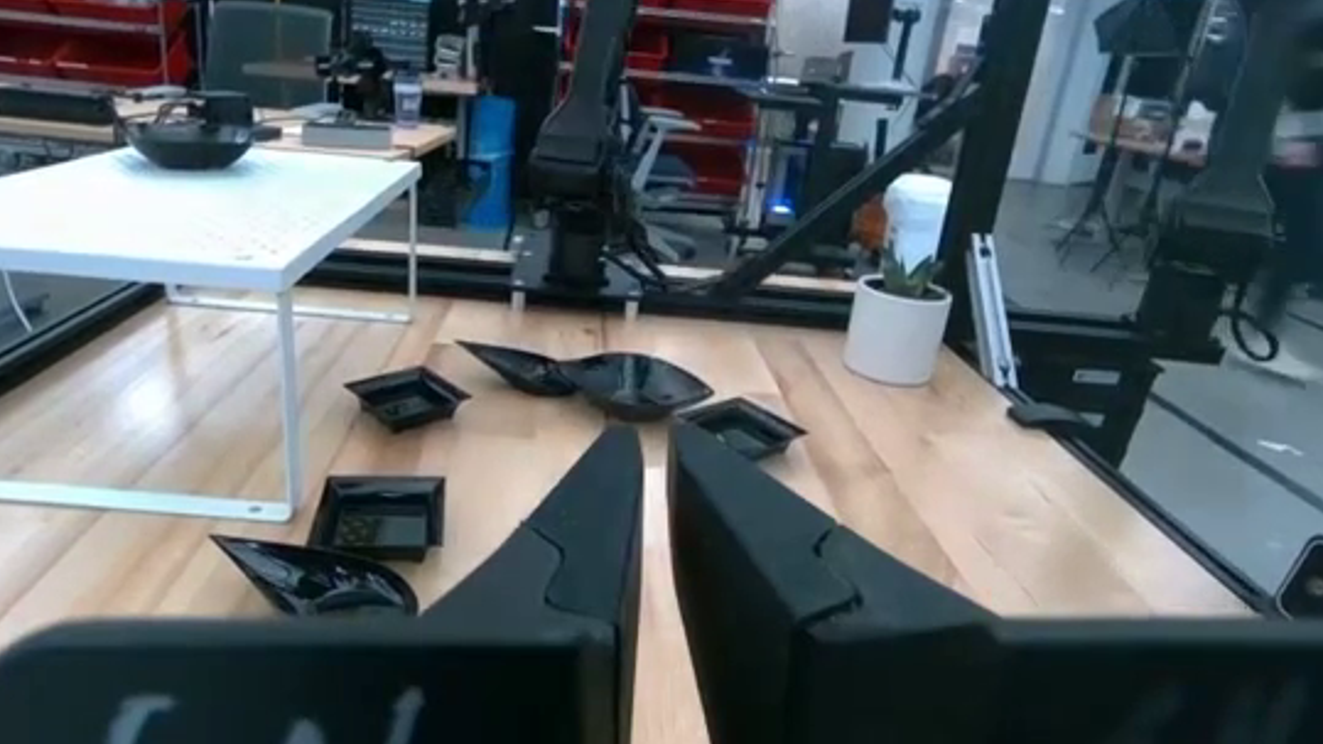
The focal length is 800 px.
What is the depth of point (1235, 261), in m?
0.71
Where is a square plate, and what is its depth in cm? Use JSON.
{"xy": [379, 514], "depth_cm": 39.7}
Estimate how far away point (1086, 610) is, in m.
0.40
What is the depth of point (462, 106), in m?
3.14
